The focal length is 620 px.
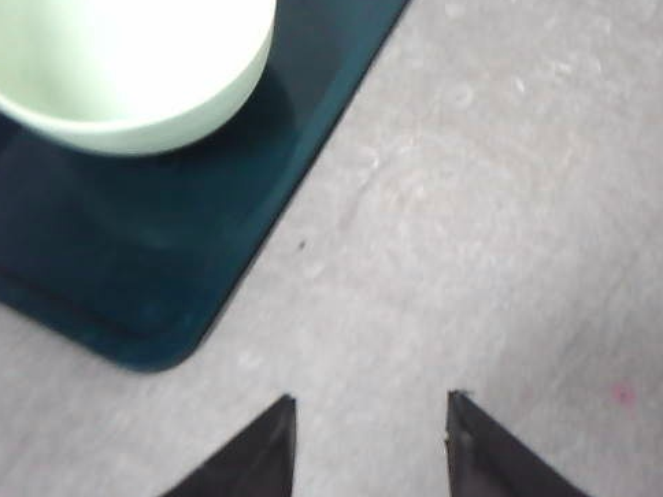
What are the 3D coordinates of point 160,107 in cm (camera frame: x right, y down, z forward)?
(-8.5, -7.1, 31.9)

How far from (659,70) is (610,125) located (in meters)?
0.047

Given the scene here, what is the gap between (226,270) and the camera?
0.932ft

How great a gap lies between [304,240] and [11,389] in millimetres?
141

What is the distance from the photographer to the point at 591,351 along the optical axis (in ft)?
0.886

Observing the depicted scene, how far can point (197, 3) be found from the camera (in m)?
0.320

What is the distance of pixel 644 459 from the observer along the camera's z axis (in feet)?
0.827

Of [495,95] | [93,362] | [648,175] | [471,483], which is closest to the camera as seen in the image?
[471,483]

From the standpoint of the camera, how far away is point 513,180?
0.304 m

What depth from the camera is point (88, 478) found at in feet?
0.850

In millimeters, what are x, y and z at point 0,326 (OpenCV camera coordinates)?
(-146, 35, 285)

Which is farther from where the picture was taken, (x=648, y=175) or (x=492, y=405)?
(x=648, y=175)

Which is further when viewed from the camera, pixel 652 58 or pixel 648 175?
pixel 652 58

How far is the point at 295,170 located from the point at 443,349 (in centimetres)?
11.2

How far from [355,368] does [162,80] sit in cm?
17.6

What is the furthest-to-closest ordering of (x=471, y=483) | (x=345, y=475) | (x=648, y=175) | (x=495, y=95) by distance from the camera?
(x=495, y=95), (x=648, y=175), (x=345, y=475), (x=471, y=483)

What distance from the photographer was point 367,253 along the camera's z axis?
292 millimetres

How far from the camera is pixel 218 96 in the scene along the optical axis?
10.08 inches

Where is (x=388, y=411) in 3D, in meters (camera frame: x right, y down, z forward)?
(0.024, 0.070, 0.264)

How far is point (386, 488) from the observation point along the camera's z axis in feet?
0.828

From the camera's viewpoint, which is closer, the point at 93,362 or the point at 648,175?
the point at 93,362

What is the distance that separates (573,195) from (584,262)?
0.116 feet
